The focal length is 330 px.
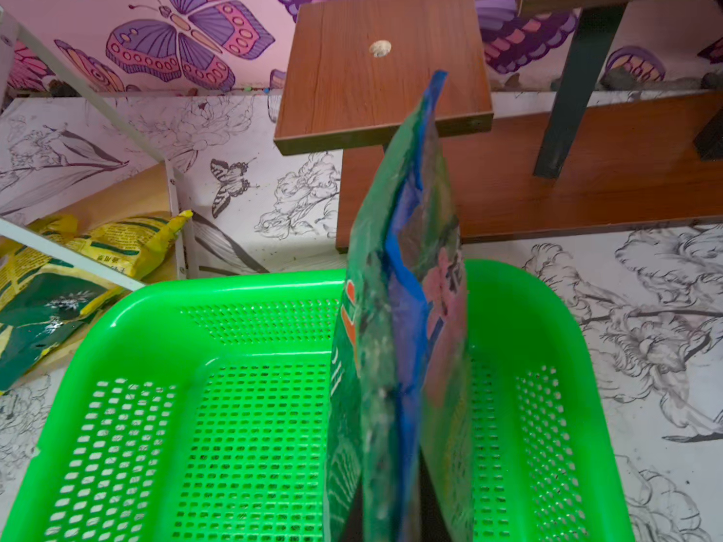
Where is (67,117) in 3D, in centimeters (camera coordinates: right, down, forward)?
(-50.0, -24.8, 61.1)

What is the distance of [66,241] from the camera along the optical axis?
0.393 meters

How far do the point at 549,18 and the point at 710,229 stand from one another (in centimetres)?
27.8

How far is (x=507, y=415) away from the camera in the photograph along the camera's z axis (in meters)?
0.268

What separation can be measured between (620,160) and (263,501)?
460 mm

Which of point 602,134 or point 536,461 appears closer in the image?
point 536,461

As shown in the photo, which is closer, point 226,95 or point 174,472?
point 174,472

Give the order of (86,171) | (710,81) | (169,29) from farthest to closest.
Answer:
(86,171) > (169,29) > (710,81)

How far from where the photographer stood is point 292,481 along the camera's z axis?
29.7cm

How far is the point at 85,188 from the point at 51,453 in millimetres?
400

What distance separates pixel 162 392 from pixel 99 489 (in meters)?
0.073

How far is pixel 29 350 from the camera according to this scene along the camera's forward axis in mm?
350

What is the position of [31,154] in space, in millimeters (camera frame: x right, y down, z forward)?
(-531, -178, 589)

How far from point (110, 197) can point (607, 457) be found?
21.94 inches

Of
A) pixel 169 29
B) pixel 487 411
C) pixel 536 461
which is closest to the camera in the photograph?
pixel 536 461

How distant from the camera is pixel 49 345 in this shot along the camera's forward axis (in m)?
0.357

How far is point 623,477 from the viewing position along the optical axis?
238 mm

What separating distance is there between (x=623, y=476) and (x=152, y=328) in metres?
0.398

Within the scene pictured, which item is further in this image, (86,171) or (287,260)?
(86,171)

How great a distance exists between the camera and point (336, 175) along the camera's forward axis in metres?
0.422

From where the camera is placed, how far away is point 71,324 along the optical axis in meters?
0.352

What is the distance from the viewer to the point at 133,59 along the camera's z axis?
0.571m

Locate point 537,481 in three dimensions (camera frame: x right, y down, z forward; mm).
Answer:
(126, 139, 227)
